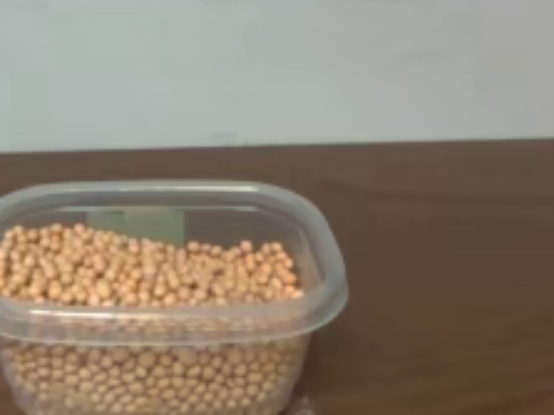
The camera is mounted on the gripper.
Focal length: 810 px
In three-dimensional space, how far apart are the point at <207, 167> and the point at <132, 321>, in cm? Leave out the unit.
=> 31.0
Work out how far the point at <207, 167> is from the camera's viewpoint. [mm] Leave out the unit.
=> 597
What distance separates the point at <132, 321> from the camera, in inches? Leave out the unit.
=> 11.6
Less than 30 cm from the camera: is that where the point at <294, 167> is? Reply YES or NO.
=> NO
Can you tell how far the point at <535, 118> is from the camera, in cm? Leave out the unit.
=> 68.2
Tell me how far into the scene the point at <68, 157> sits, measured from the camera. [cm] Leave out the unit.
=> 59.1
